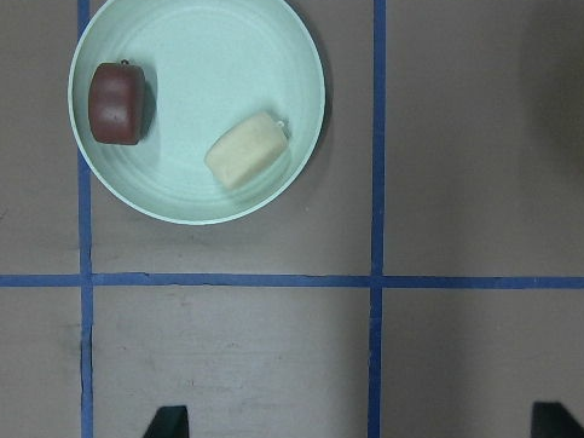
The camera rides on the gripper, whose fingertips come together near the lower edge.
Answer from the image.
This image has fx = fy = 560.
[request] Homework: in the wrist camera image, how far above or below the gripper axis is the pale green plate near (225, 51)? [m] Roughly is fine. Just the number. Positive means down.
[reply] -0.16
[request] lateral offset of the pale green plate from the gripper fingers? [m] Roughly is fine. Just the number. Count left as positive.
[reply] 0.08
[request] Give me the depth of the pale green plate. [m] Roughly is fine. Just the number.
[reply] 0.45
